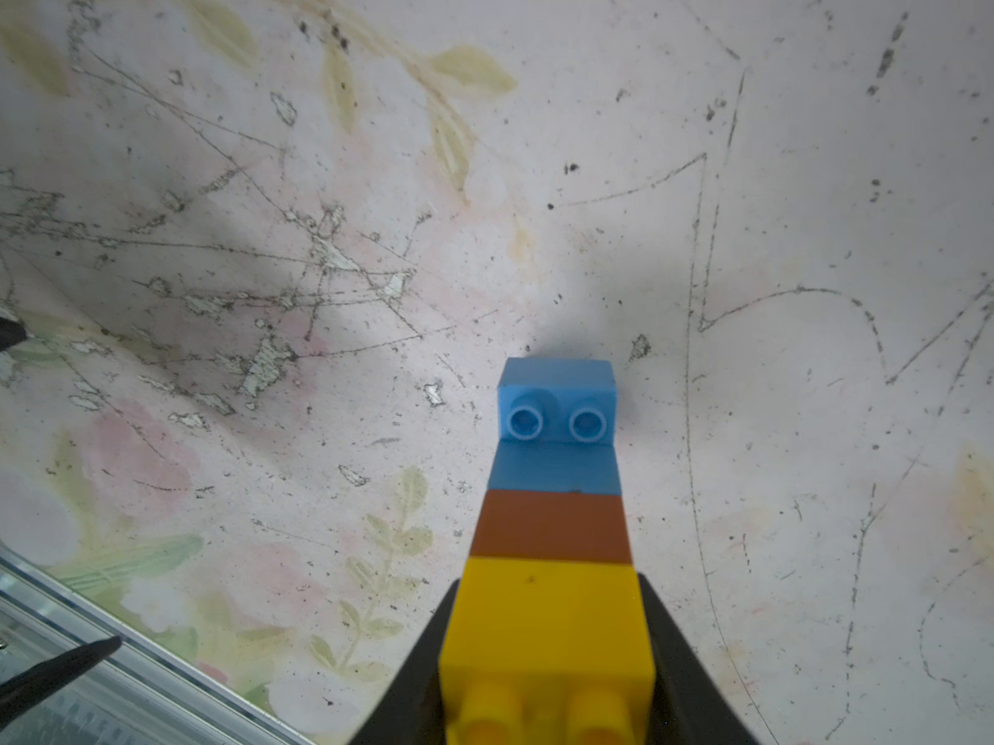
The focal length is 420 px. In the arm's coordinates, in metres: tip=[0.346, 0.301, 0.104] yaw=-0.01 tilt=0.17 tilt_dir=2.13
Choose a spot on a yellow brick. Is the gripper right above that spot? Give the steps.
Yellow brick: pixel (549, 618)
Where the gripper would land: (565, 423)
Error right in the picture: about 0.002 m
Error up in the picture: about 0.017 m (measured in the arm's xy plane; from this camera angle, the point appears below the landing spot)
Picture right, in the arm's axes = (cos(yaw), sin(yaw)) = (cos(-0.01), sin(-0.01)) = (1.000, -0.010)
Picture up, in the arm's axes = (-sin(yaw), cos(yaw)) = (0.010, 1.000)
Move = error right * picture right + error up * picture up = 0.002 * (1.000, -0.010) + 0.017 * (0.010, 1.000) = (0.002, 0.017) m
New position = tip + move = (0.346, 0.301) + (0.002, 0.017) = (0.348, 0.318) m
Length of the move = sqrt(0.002^2 + 0.017^2) = 0.017 m
Lined up (within 0.02 m)? 0.017 < 0.02, so yes
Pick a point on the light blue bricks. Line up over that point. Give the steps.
Light blue bricks: pixel (556, 414)
Where the gripper would land: (565, 423)
Error right in the picture: about 0.000 m
Error up in the picture: about 0.031 m
Picture right, in the arm's axes = (cos(yaw), sin(yaw)) = (cos(-0.01), sin(-0.01)) = (1.000, -0.010)
Picture up, in the arm's axes = (-sin(yaw), cos(yaw)) = (0.010, 1.000)
Move = error right * picture right + error up * picture up = 0.000 * (1.000, -0.010) + 0.031 * (0.010, 1.000) = (0.000, 0.031) m
New position = tip + move = (0.346, 0.301) + (0.000, 0.031) = (0.346, 0.332) m
Length of the move = sqrt(0.000^2 + 0.031^2) = 0.031 m
Lined up before moving (within 0.02 m)? 0.031 >= 0.02, so no
